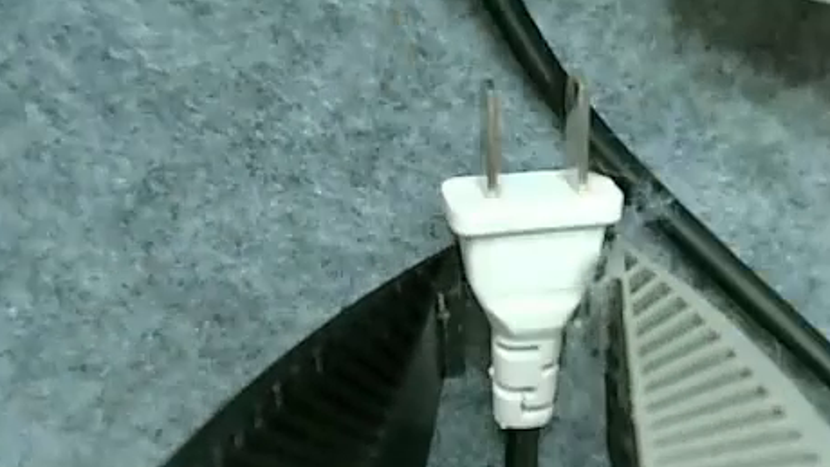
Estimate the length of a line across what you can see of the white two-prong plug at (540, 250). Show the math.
Actual size ≈ 2.0 cm
Edge pixels: (464, 268), (605, 235)
Size in pixels = √((605 - 464)² + (268 - 235)²) = 145 px
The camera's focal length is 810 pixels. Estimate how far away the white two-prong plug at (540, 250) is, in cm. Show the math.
Distance from the camera = focal length · actual size / size in pixels = 810 · 2.0 / 145 = 11.2 cm
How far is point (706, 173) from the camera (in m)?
0.12
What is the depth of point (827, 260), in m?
0.12
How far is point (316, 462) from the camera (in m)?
0.09
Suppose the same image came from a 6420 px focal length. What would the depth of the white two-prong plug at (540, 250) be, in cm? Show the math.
Distance from the camera = focal length · actual size / size in pixels = 6420 · 2.0 / 145 = 88.6 cm
